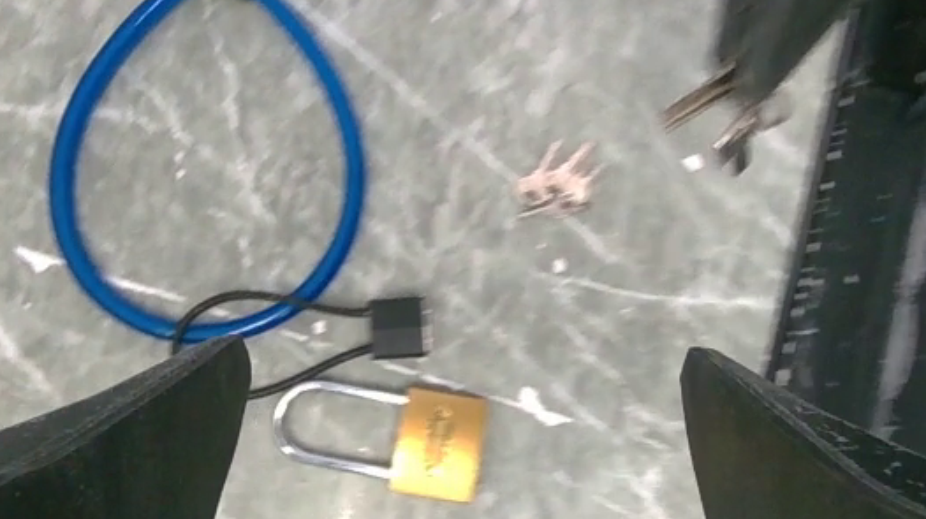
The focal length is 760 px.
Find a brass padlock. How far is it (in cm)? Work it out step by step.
Position in the image: (432, 468)
Endpoints: (274, 421), (481, 451)
Size in the image = √((481 - 274)² + (451 - 421)²) = 209 px
Actual size ≈ 11.7 cm
Depth = focal length × actual size / size in the image = 760 × 11.7 / 209 = 42.5 cm
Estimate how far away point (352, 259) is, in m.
0.44
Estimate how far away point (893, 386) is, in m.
0.45
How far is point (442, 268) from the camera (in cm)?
44.5
